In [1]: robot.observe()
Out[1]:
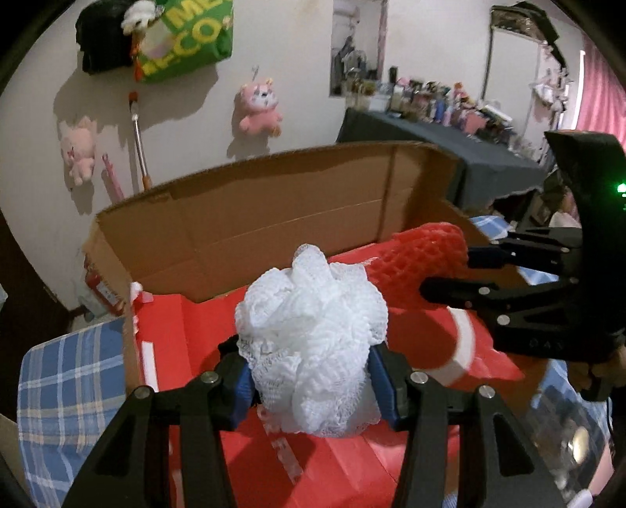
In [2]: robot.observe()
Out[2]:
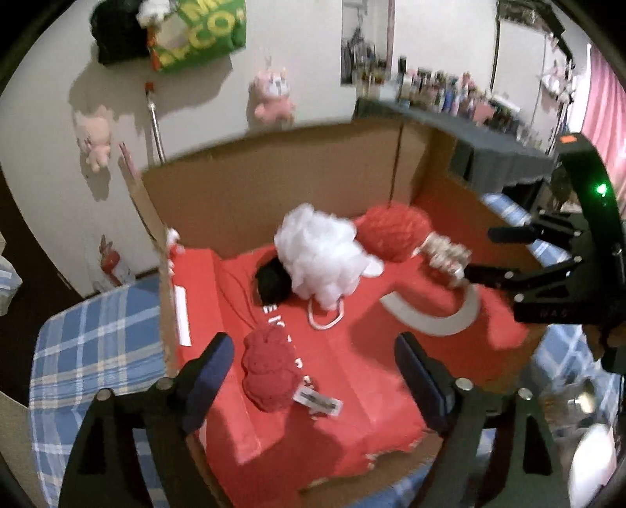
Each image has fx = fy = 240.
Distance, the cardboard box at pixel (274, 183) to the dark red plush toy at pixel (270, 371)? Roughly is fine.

18 cm

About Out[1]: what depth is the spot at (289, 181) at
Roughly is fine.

19 cm

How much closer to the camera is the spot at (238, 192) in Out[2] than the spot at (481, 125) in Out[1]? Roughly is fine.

72 cm

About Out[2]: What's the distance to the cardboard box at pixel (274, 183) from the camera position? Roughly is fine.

23 cm

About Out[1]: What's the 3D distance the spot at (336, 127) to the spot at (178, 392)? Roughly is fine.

121 cm

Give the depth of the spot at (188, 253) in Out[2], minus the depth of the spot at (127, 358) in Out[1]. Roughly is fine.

10 cm

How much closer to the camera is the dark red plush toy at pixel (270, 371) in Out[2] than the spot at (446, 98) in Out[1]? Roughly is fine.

72 cm

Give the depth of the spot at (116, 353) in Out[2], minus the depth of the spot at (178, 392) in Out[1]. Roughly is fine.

12 cm

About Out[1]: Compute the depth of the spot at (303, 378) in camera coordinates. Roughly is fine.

8 cm

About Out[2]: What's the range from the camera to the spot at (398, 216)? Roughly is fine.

24 cm

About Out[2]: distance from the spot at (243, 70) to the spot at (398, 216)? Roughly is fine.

93 cm

